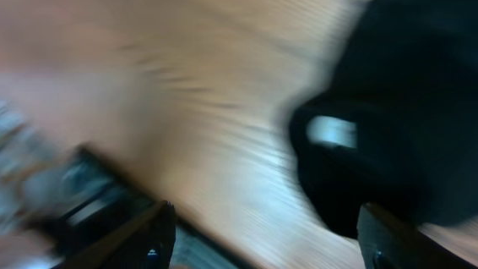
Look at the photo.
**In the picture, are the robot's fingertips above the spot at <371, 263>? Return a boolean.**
true

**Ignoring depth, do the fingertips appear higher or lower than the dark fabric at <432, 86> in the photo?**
lower

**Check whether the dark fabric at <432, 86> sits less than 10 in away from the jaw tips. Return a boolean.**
true

